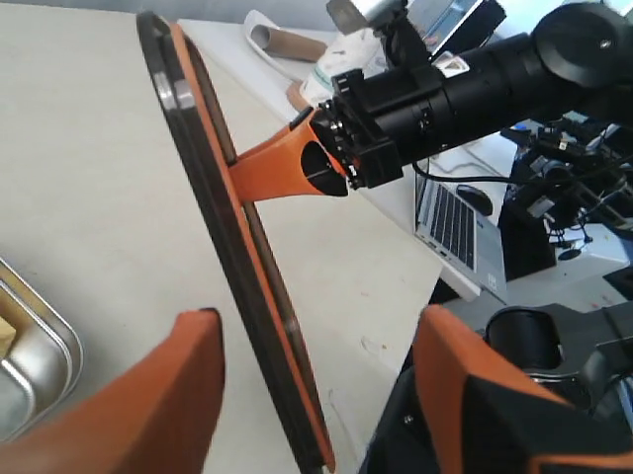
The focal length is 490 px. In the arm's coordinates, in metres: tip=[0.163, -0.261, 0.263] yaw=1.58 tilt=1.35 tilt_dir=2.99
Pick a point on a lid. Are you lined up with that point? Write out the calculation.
Lid: pixel (188, 99)
Where the gripper would land if lowered straight down: below the picture
Error right in the picture ≈ -0.054 m
Error up in the picture ≈ 0.064 m
Picture right, in the arm's axes = (cos(yaw), sin(yaw)) = (cos(1.58), sin(1.58)) = (-0.009, 1.000)
Picture up, in the arm's axes = (-sin(yaw), cos(yaw)) = (-1.000, -0.009)
Move = error right × picture right + error up × picture up = -0.054 × (-0.009, 1.000) + 0.064 × (-1.000, -0.009) = (-0.064, -0.055) m
Goal = tip + move = (0.163, -0.261) + (-0.064, -0.055) = (0.099, -0.316) m
Distance to move = √((-0.064)² + (-0.055)²) = 0.084 m
Lined up (within 0.02 m)? 0.084 ≥ 0.02, so no
